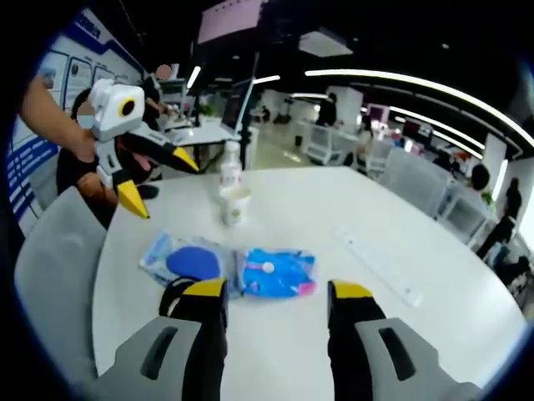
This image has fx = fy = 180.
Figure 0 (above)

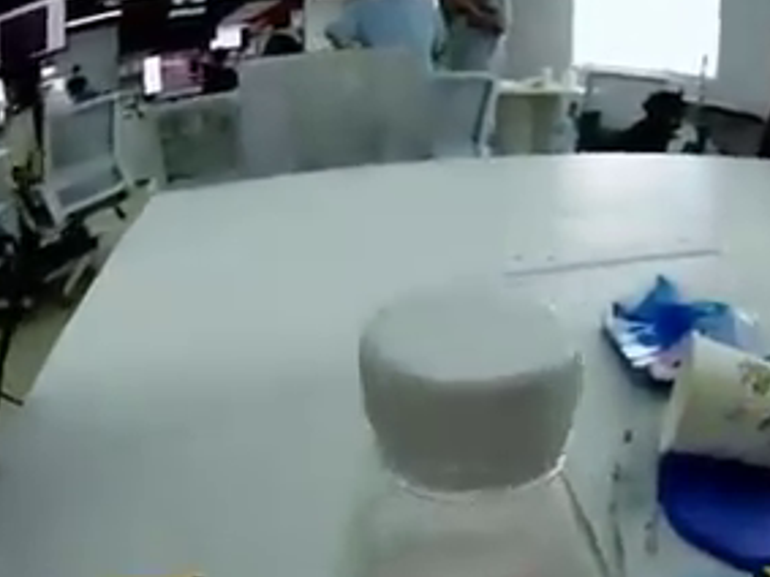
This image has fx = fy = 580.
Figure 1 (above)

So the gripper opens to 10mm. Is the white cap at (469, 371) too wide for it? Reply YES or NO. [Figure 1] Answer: YES
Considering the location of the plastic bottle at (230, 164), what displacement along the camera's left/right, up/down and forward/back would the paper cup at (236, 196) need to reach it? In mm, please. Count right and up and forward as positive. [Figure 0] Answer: -28, +83, +50
